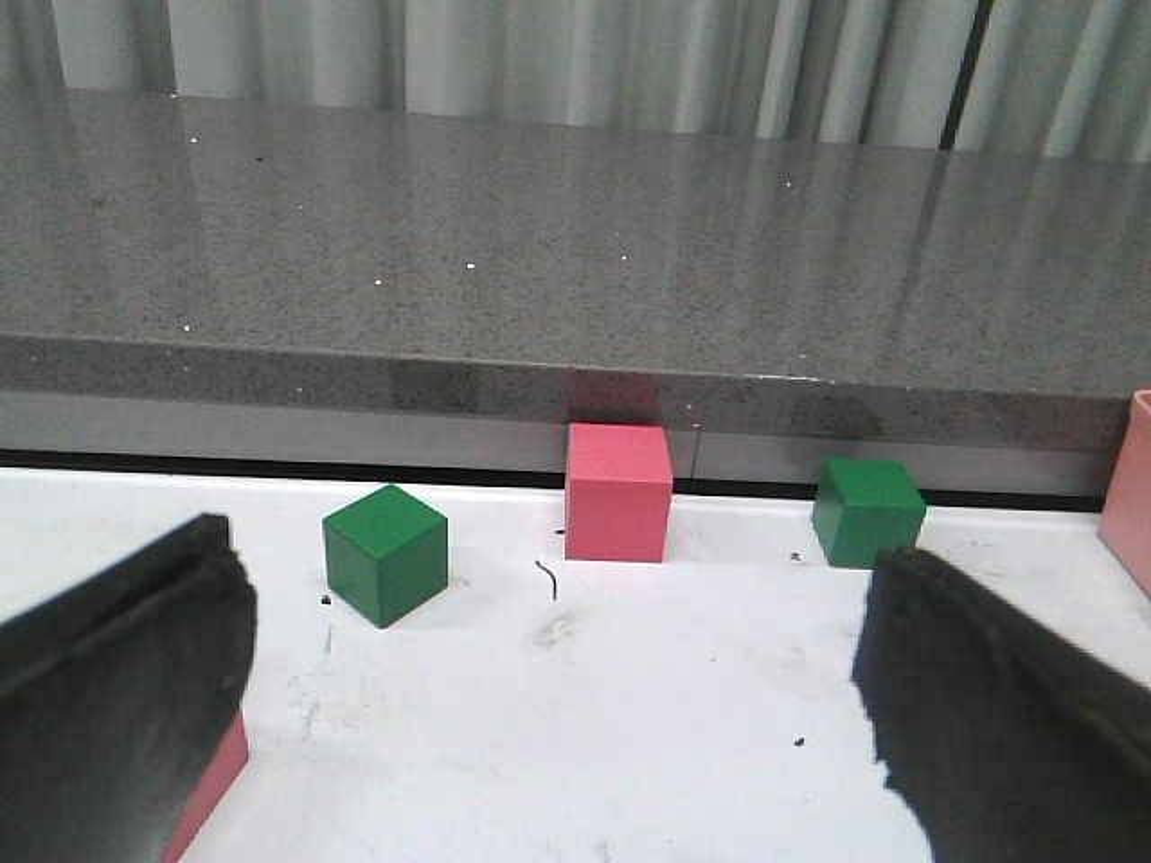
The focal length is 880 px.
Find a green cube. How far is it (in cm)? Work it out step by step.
Pixel: (385, 543)
Opposite edges: (332, 587), (443, 517)
Apparent span = √((443 − 332)² + (587 − 517)²) = 131 px
Real span ≈ 7.3 cm
Depth = focal length × real span ÷ apparent span = 880 × 7.3 ÷ 131 = 49.0 cm
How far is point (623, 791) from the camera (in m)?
0.396
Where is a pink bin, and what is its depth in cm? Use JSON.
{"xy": [1124, 525], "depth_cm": 55.3}
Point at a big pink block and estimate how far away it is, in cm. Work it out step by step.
Pixel: (617, 486)
Opposite edges: (615, 559), (621, 426)
Apparent span = √((621 − 615)² + (559 − 426)²) = 133 px
Real span ≈ 8.0 cm
Depth = focal length × real span ÷ apparent span = 880 × 8.0 ÷ 133 = 52.9 cm
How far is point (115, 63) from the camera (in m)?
1.049
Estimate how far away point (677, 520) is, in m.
0.568
